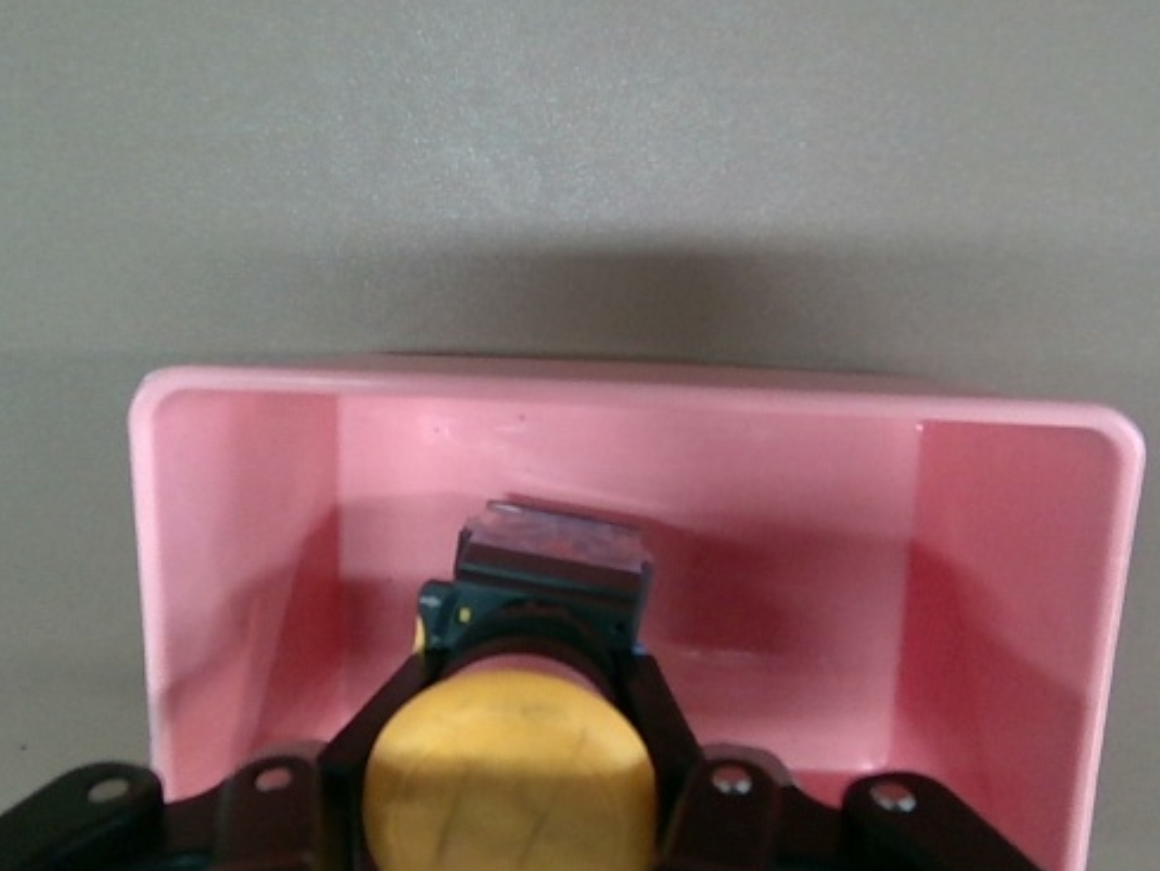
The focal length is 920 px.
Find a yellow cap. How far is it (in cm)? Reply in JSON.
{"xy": [508, 779], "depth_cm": 11.9}
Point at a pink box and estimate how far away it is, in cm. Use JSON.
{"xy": [893, 558], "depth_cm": 20.3}
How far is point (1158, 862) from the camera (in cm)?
21.6
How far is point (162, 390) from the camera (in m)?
0.129
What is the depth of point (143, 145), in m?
0.195
